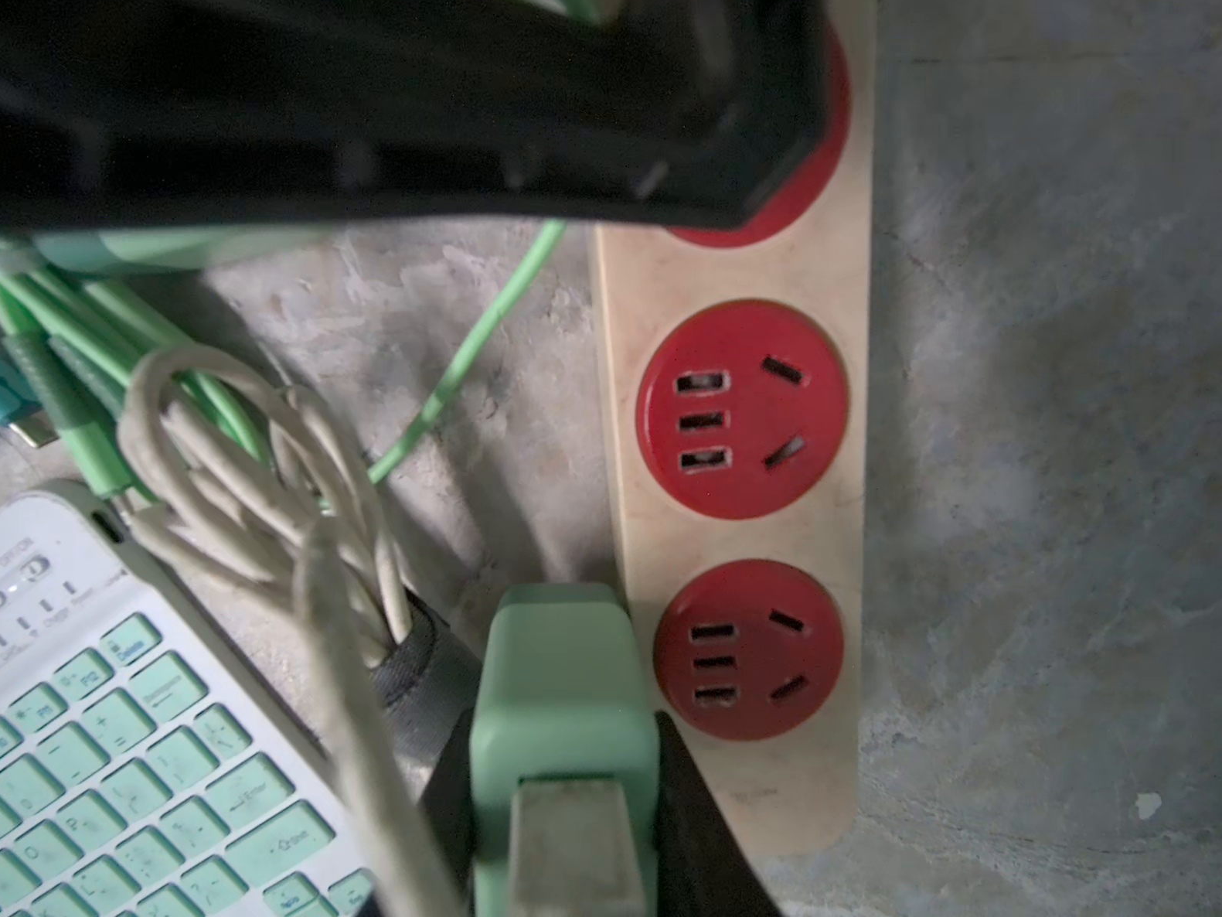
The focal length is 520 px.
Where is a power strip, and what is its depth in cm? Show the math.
Pixel: (740, 540)
Edge pixels: (604, 422), (866, 427)
Span in pixels = √((866 − 604)² + (427 − 422)²) = 262 px
Actual span ≈ 4.6 cm
Distance from the camera = focal length × actual span ÷ span in pixels = 520 × 4.6 ÷ 262 = 9.1 cm
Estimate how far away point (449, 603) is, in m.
0.133
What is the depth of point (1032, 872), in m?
0.154
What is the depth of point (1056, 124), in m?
0.110
